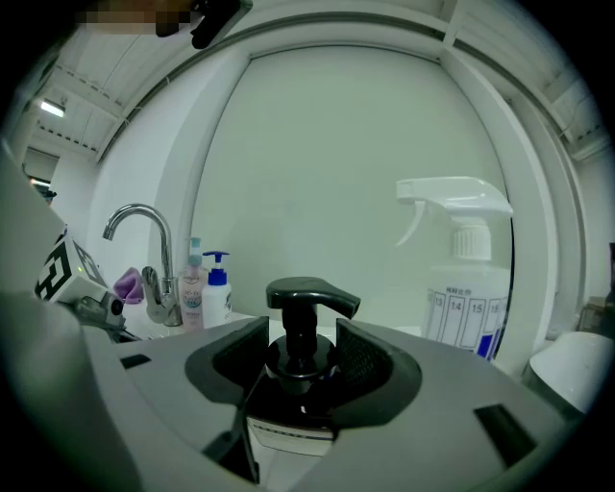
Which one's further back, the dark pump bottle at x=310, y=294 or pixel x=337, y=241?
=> pixel x=337, y=241
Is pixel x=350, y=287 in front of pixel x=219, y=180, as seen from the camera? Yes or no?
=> yes
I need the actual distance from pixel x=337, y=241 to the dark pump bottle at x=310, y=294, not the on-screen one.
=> 38.2cm
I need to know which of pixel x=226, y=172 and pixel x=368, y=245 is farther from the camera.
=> pixel x=226, y=172
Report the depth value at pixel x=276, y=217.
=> 47.9cm
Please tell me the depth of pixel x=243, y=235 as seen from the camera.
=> 49.5cm
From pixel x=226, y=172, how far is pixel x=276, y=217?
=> 32.0cm
